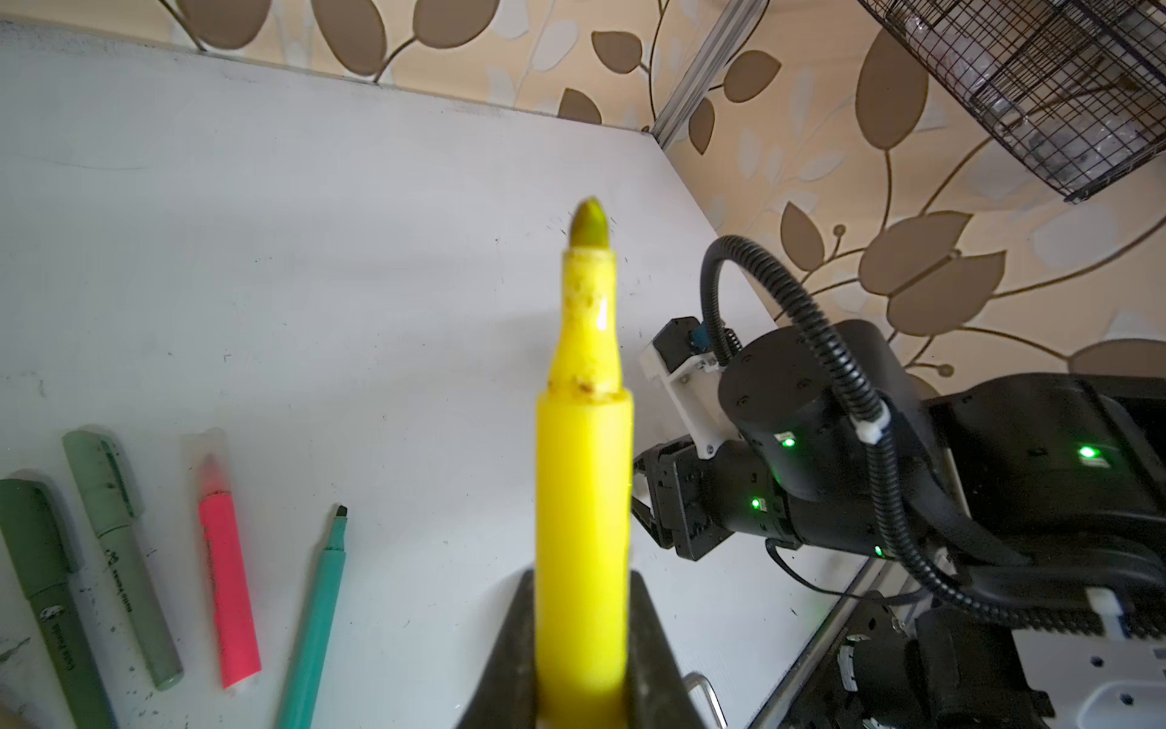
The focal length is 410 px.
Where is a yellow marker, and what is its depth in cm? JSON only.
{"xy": [585, 403], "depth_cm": 5.8}
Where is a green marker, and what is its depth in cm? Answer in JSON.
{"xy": [111, 517], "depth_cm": 21.4}
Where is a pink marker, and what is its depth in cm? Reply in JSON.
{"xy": [240, 666], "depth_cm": 20.8}
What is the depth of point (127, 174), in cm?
30.7
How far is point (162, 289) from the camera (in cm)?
28.1
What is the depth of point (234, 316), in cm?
29.3
